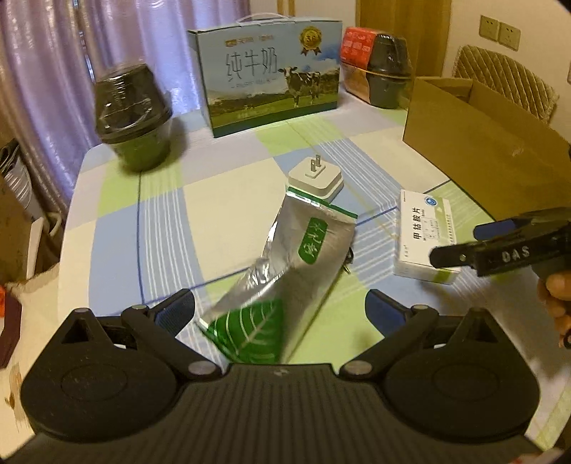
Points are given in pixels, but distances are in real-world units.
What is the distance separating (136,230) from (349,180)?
0.296 meters

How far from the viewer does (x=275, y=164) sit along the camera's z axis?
39.2cm

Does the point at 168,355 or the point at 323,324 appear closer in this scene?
the point at 168,355

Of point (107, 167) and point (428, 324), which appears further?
point (107, 167)

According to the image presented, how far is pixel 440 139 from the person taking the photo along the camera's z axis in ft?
1.144

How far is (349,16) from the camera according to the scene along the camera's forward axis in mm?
557

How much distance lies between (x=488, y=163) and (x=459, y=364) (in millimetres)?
351

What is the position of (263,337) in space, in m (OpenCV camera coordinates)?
(-0.013, 0.087, 0.198)

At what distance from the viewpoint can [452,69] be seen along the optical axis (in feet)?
2.338

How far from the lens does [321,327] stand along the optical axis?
0.225 m

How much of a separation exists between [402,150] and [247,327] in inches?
15.14

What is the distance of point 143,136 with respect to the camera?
13.49 inches

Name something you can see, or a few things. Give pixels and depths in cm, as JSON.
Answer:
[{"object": "dark wrapped pot", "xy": [135, 114], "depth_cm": 31.5}, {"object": "white plug adapter", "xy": [316, 176], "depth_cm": 32.2}, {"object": "medicine box", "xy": [423, 232], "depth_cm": 26.4}, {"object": "milk carton case", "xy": [267, 71], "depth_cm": 40.4}, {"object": "open cardboard box", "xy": [492, 153], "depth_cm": 26.4}]

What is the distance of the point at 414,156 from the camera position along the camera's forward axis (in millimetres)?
403

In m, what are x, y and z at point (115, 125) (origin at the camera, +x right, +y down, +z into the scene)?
(-0.236, -0.145, 0.309)

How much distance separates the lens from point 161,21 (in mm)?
864

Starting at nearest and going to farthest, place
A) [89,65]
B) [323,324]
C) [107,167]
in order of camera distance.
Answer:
[323,324] < [107,167] < [89,65]

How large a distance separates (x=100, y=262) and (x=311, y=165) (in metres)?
0.294
